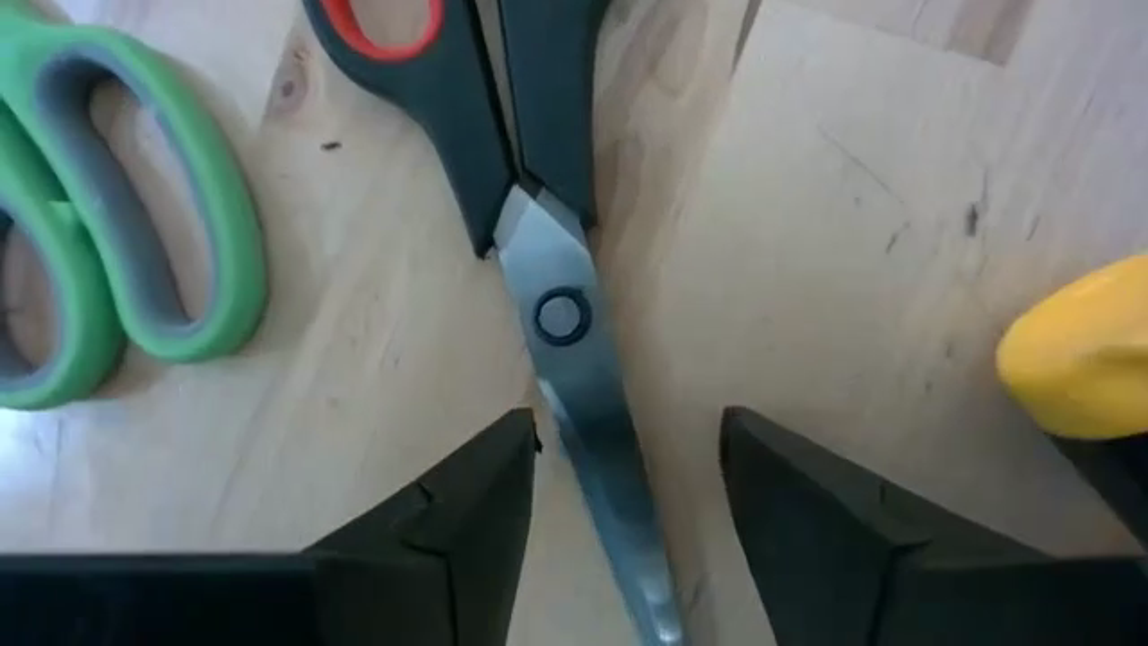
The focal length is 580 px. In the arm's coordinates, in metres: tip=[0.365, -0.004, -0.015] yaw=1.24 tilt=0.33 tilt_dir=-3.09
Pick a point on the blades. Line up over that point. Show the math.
Blades: at (601, 422)
Spot straight below the gripper: (632, 429)
Gap right in the picture ≈ -0.005 m
Gap up in the picture ≈ 0.003 m
Picture right, in the arm's axes = (cos(yaw), sin(yaw)) = (cos(1.24), sin(1.24)) = (0.325, 0.946)
Picture up, in the arm's axes = (-sin(yaw), cos(yaw)) = (-0.946, 0.325)
Move = gap right · picture right + gap up · picture up = -0.005 · (0.325, 0.946) + 0.003 · (-0.946, 0.325) = (-0.004, -0.004) m
New position = tip + move = (0.365, -0.004) + (-0.004, -0.004) = (0.361, -0.008) m
Distance to move = √((-0.004)² + (-0.004)²) = 0.006 m
Lined up to begin with (within 0.02 m)? 0.006 < 0.02, so yes
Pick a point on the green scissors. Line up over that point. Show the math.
Green scissors: at (110, 234)
Spot straight below the gripper: (632, 429)
Gap right in the picture ≈ -0.102 m
Gap up in the picture ≈ 0.039 m
Picture right, in the arm's axes = (cos(yaw), sin(yaw)) = (cos(1.24), sin(1.24)) = (0.325, 0.946)
Picture up, in the arm's axes = (-sin(yaw), cos(yaw)) = (-0.946, 0.325)
Move = gap right · picture right + gap up · picture up = -0.102 · (0.325, 0.946) + 0.039 · (-0.946, 0.325) = (-0.070, -0.084) m
New position = tip + move = (0.365, -0.004) + (-0.070, -0.084) = (0.295, -0.088) m
Distance to move = √((-0.070)² + (-0.084)²) = 0.109 m
Lined up to begin with (within 0.02 m)? 0.109 ≥ 0.02, so no
